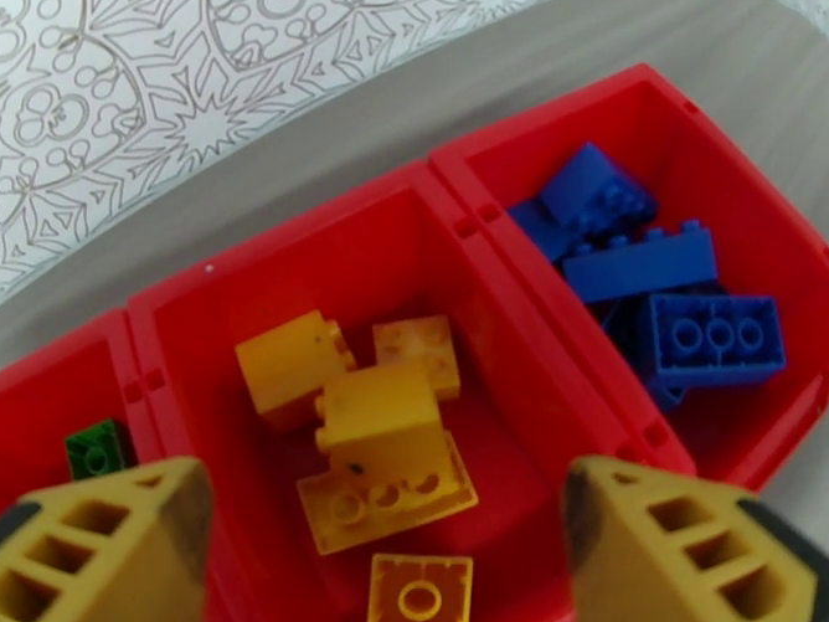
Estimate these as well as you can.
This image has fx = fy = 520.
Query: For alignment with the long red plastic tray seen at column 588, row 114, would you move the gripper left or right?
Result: right
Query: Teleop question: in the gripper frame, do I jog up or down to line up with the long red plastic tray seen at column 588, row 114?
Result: up
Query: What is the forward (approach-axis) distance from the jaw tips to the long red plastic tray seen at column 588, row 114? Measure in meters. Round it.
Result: 0.14
